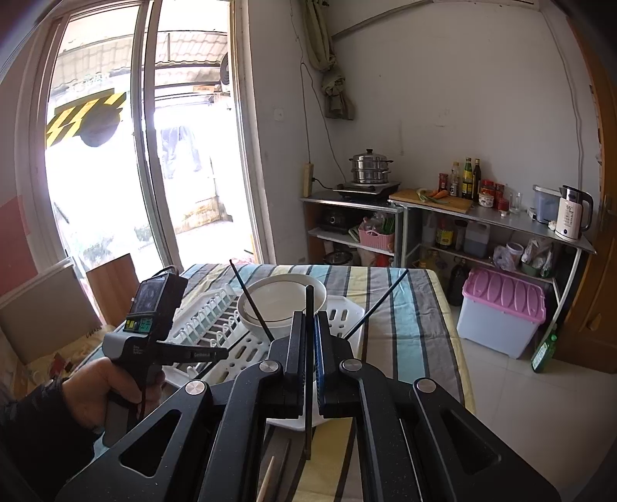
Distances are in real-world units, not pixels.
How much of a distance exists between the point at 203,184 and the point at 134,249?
6.871 ft

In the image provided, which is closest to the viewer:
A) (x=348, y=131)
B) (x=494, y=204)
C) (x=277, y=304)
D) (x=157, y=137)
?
(x=277, y=304)

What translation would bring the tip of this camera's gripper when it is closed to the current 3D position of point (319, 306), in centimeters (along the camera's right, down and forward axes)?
(1.9, 3.8, 24.0)

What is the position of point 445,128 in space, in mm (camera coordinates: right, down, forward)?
(895, -840, 1169)

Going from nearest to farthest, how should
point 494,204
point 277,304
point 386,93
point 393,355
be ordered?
point 393,355 → point 277,304 → point 494,204 → point 386,93

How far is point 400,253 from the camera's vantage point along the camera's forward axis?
1303 mm

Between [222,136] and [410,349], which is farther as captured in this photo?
[222,136]

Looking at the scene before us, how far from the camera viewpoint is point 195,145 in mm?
2630

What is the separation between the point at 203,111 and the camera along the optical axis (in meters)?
2.587

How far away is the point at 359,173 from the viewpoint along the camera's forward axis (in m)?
1.420

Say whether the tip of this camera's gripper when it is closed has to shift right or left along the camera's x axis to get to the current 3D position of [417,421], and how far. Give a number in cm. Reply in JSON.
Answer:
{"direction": "right", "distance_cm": 3.4}

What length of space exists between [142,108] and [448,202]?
5.633 feet

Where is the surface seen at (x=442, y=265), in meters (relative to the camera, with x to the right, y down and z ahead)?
(0.933, 0.040, 1.440)

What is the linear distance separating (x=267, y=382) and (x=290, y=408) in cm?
1.2

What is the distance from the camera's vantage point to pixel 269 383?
0.238 feet

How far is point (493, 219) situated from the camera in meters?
0.850

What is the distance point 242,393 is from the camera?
6.2 centimetres

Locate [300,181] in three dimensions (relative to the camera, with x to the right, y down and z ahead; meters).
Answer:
(-0.044, -0.536, 1.579)

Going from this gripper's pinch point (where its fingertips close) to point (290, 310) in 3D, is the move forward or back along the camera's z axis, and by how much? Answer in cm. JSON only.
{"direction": "forward", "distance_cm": 27.6}

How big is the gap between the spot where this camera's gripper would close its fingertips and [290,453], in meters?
0.221

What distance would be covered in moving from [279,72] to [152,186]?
1.067 m

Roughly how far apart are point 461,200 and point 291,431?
1.371 metres

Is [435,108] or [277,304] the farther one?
[435,108]

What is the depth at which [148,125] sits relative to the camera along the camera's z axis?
89.2 cm

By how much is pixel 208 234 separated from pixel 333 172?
2.165 metres

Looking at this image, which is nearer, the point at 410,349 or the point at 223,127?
the point at 410,349

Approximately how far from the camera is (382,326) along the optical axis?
1.367 ft
